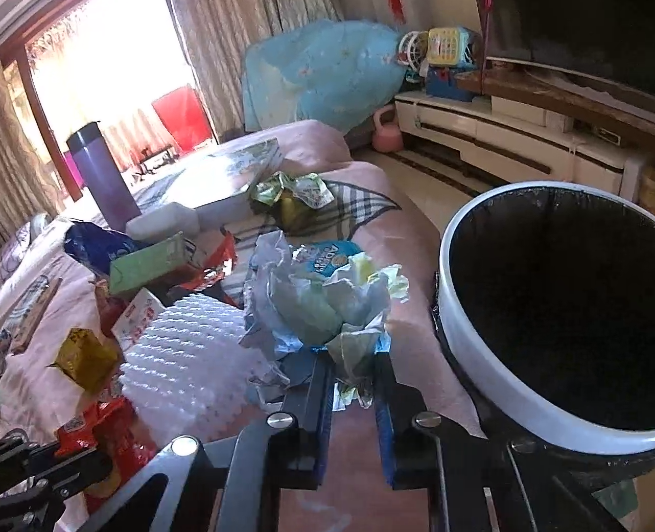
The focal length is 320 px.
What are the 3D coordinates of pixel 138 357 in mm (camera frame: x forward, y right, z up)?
(142, -102, -47)

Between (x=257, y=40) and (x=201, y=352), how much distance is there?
7.982 feet

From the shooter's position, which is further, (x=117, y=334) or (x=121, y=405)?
(x=117, y=334)

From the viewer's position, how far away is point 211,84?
1.886 meters

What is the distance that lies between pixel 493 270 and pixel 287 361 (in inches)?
6.83

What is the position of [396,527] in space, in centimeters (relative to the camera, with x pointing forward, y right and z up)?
(9.3, 2.6, -10.5)

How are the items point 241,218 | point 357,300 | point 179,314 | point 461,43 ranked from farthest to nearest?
point 461,43 > point 241,218 > point 179,314 > point 357,300

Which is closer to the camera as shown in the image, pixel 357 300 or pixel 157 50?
pixel 357 300

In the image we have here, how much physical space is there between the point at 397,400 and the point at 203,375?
91 mm

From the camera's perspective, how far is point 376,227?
0.796 ft

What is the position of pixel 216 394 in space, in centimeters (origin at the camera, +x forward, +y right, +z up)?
(12.7, -5.0, -5.7)

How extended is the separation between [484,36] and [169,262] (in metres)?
1.238

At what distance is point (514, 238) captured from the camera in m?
0.214

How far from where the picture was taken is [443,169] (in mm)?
1315

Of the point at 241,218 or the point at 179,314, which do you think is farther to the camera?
the point at 241,218

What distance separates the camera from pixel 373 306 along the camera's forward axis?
0.390 feet

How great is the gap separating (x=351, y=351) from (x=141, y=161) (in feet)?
12.406

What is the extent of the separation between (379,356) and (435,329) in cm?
6.3

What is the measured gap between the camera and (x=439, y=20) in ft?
3.937

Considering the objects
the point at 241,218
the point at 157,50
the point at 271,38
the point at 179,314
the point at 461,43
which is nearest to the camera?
the point at 179,314

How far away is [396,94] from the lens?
141.9 centimetres

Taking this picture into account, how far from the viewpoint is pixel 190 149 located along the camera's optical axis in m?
3.180

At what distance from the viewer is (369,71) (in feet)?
4.433
